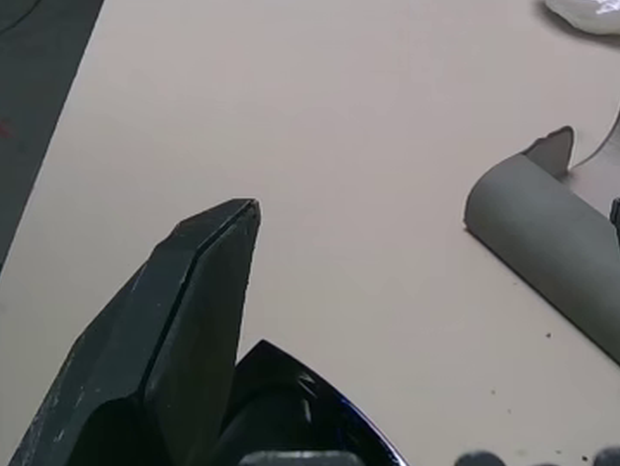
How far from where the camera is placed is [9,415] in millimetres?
185

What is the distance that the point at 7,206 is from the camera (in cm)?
125.7

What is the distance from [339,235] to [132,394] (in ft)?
0.521

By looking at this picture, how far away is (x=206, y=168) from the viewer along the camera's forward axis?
25.2cm

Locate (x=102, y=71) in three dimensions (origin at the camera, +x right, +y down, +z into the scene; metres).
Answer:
(-0.087, -0.068, 0.287)

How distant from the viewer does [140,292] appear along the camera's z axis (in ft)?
0.310

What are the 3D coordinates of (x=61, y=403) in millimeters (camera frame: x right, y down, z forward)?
(-27, 18, 78)

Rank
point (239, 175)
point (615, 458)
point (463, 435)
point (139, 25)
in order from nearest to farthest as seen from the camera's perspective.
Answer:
1. point (615, 458)
2. point (463, 435)
3. point (239, 175)
4. point (139, 25)

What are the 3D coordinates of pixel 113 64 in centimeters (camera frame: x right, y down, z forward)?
(-8.4, -7.2, 29.2)

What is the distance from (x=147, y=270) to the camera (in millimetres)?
99

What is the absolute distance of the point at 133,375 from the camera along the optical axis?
0.081 meters

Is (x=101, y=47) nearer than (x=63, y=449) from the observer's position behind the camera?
No

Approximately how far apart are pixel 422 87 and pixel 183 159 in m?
0.111

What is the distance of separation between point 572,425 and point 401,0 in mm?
238

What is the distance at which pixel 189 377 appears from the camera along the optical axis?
3.63 inches

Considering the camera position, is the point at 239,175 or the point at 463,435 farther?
the point at 239,175

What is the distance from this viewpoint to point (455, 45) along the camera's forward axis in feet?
1.054

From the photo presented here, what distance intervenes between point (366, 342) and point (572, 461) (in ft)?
0.212

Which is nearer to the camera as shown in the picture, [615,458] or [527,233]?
[615,458]

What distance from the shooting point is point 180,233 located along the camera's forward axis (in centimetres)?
10.9

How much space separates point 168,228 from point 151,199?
1.6 cm

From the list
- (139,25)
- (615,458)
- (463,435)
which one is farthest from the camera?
(139,25)

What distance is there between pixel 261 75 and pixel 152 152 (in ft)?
0.215
